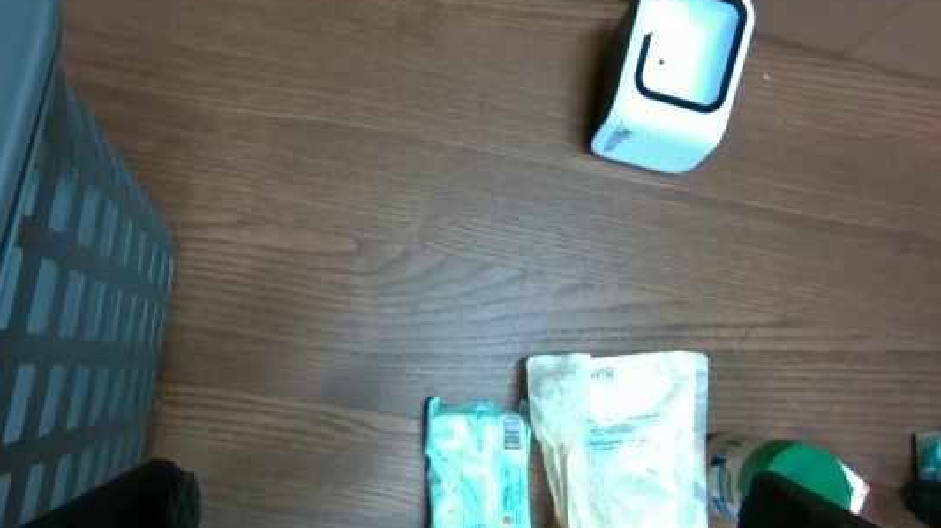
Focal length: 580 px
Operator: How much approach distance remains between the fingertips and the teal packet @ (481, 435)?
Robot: 24.7 centimetres in the pointing direction.
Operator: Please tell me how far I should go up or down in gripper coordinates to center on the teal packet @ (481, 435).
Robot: You'd move 19.4 centimetres down.
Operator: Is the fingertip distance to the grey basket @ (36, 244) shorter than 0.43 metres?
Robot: yes
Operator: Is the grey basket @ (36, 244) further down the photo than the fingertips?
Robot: No.
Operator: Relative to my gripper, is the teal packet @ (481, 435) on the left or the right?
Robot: Right, that's it.
